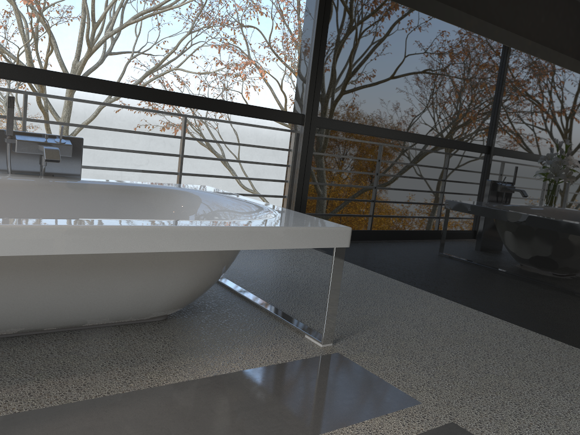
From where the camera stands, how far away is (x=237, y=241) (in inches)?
68.5

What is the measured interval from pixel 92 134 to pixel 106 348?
3.33 metres

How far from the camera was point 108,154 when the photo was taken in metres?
4.86

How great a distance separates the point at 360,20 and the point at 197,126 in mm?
15621

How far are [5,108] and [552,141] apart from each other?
17.1 meters

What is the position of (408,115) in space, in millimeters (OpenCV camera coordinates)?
(784, -645, 3335)

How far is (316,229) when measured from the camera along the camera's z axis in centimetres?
194

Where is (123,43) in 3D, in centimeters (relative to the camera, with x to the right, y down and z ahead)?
(-161, -163, 486)

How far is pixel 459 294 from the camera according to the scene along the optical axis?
2.98m

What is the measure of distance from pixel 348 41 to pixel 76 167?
2223mm

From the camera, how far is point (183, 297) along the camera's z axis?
2037 mm

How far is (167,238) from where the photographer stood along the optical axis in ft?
5.22

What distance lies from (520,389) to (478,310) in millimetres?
1014

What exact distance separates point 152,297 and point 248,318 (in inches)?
21.2

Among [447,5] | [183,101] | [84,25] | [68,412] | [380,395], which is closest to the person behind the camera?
[68,412]

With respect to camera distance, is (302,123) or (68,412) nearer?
(68,412)

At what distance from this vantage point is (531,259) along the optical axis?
2.63 meters

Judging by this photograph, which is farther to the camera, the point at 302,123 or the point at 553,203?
the point at 302,123

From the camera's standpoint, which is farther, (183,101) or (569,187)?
(183,101)

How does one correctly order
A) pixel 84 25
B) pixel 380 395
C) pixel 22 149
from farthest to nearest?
1. pixel 84 25
2. pixel 22 149
3. pixel 380 395

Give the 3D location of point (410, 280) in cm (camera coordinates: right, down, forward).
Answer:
(79, 45, 328)

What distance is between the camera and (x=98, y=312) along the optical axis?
1.86 meters

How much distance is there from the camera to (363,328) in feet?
7.72
